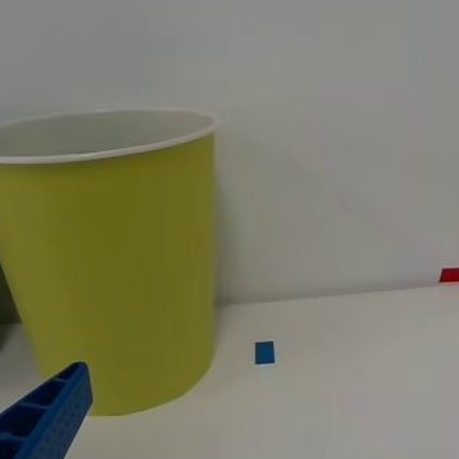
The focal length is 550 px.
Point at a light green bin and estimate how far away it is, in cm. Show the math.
Pixel: (108, 255)
Opposite edges: (0, 262), (214, 262)
Apparent size = 214 − 0 = 214 px
Actual size ≈ 17.0 cm
Depth = focal length × actual size ÷ apparent size = 550 × 17.0 ÷ 214 = 43.7 cm
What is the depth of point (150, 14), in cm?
51.6
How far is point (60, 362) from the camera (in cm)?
44.3
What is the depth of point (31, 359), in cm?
53.9
